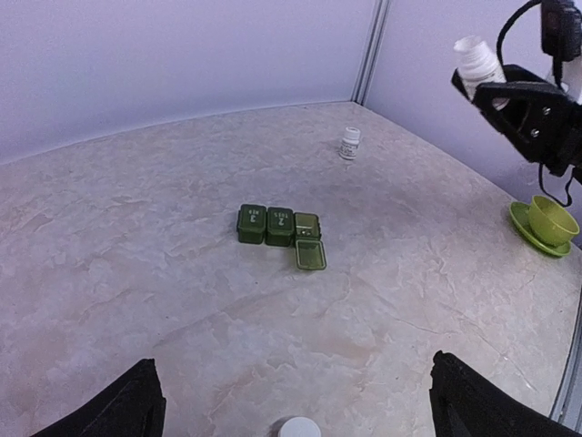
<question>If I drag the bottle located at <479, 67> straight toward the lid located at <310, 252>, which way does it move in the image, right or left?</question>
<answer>Left.</answer>
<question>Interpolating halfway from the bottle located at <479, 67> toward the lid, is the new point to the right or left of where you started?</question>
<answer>Left.</answer>
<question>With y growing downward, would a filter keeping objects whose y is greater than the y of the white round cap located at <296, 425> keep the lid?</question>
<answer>No.</answer>
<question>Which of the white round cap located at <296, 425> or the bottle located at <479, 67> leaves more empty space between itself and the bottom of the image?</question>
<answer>The bottle.</answer>
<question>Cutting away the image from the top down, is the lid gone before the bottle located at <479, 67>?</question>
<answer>No.</answer>
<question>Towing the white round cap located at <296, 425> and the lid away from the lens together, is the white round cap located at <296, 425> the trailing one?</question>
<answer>Yes.</answer>
